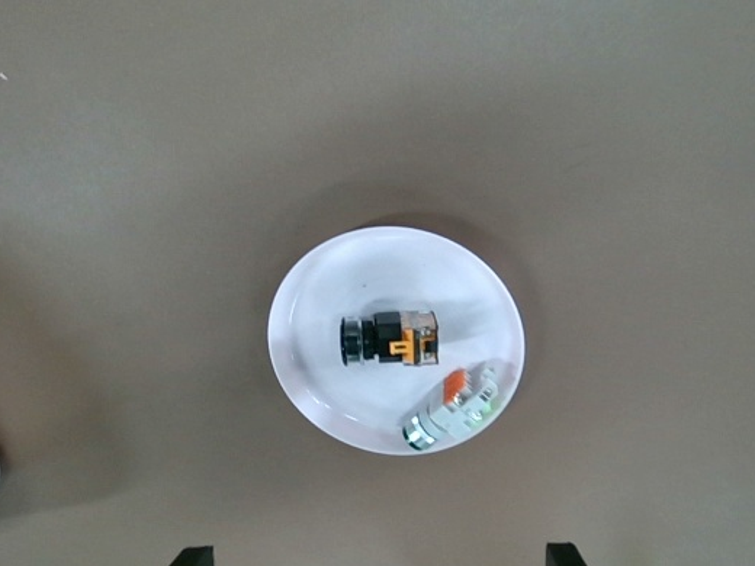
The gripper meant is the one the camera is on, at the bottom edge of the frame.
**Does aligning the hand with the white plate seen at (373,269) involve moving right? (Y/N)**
N

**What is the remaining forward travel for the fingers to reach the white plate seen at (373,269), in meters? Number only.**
0.24

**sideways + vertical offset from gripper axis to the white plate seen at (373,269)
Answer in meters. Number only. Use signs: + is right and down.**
(-0.02, -0.09)

